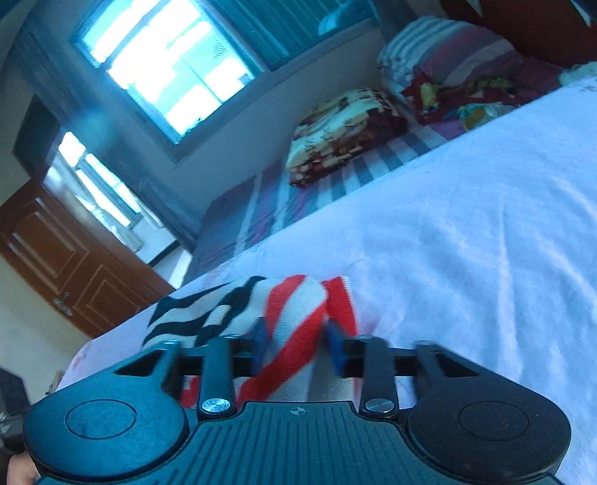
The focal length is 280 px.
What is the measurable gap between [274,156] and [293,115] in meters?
0.277

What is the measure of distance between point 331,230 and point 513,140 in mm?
211

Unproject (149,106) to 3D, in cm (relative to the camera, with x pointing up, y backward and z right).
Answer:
(104.1, -148.0, -104.0)

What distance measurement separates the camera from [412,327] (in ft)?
0.498

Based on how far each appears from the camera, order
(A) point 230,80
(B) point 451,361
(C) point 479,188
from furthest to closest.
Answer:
1. (A) point 230,80
2. (C) point 479,188
3. (B) point 451,361

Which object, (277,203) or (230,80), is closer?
(277,203)

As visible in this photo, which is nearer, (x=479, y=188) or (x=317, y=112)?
(x=479, y=188)

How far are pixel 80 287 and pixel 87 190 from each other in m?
1.989

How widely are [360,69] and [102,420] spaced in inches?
68.00

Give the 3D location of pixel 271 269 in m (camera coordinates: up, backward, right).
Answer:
(-0.011, -0.279, -0.031)

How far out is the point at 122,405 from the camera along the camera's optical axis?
49 mm

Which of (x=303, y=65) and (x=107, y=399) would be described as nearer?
(x=107, y=399)

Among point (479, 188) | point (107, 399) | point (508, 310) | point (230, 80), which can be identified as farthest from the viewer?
point (230, 80)

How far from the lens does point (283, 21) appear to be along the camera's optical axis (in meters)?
1.221

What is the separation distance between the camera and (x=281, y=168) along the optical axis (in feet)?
4.686

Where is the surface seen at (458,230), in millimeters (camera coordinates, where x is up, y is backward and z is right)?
(21, -176, 112)

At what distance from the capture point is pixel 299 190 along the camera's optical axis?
1.081 meters

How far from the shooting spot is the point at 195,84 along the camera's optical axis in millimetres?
1471

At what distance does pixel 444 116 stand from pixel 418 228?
87.7 centimetres

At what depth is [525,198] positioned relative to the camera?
152mm

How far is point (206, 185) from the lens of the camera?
172.7 centimetres

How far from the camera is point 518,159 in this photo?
176 millimetres

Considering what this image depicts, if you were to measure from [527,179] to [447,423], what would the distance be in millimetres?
209
